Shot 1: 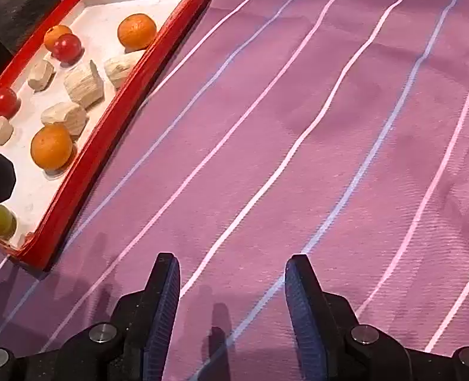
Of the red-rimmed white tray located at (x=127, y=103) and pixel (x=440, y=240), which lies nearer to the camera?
pixel (x=440, y=240)
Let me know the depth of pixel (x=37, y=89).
333 mm
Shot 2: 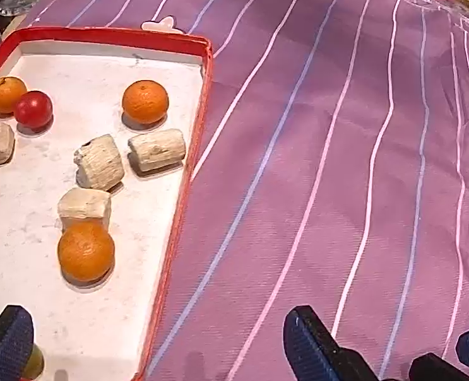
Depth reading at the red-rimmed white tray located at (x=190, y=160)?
259 mm
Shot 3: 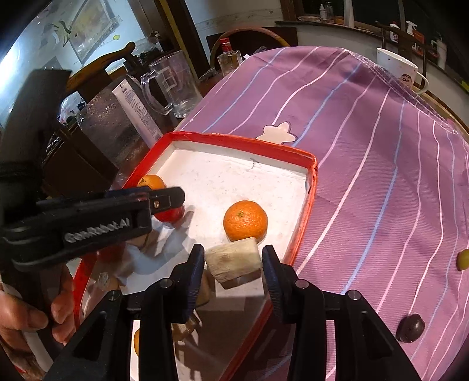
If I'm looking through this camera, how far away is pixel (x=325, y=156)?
181 mm
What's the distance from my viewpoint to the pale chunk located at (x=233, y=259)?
119 mm
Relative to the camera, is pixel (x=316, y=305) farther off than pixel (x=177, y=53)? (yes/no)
no
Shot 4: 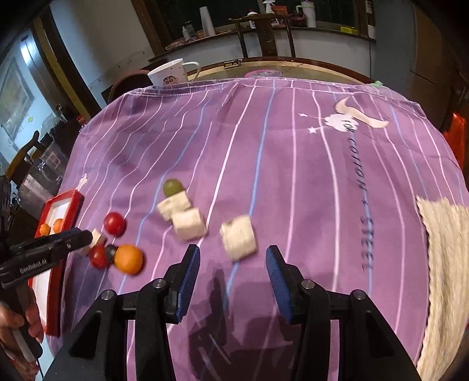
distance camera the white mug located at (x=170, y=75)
347 mm
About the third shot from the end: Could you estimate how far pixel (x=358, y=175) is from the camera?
299 mm
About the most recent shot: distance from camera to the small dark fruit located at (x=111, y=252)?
176 mm
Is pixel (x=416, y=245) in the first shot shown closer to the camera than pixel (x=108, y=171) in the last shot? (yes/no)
yes
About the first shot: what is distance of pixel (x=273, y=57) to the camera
263 mm
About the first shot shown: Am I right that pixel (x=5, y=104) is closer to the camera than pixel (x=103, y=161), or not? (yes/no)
no
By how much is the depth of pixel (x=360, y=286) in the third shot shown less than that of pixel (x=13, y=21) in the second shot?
328 mm
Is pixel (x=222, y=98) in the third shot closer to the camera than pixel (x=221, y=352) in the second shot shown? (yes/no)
no
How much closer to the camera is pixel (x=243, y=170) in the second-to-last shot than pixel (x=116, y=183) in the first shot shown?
52 mm
